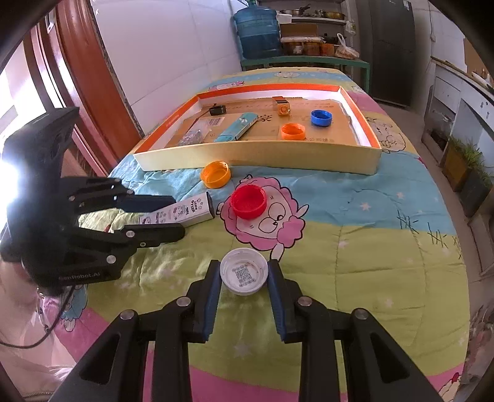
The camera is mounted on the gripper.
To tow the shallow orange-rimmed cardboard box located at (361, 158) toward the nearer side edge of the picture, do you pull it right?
yes

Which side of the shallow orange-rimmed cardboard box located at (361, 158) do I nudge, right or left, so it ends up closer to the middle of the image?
right

